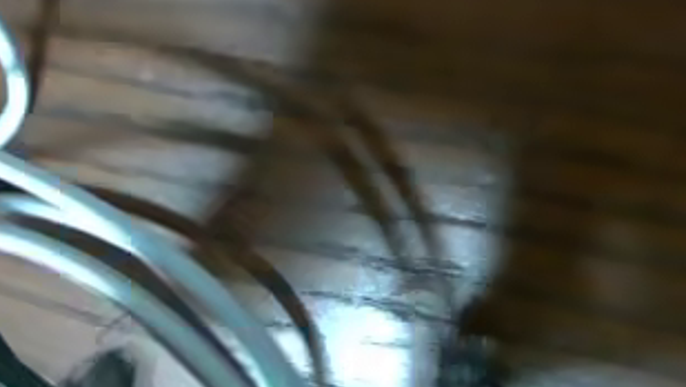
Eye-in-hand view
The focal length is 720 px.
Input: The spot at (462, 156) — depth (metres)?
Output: ~0.087 meters
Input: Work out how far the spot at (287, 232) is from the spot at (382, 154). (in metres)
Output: ~0.018 meters
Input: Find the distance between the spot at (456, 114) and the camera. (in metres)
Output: ~0.085 meters
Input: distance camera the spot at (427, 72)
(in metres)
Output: ~0.084 meters
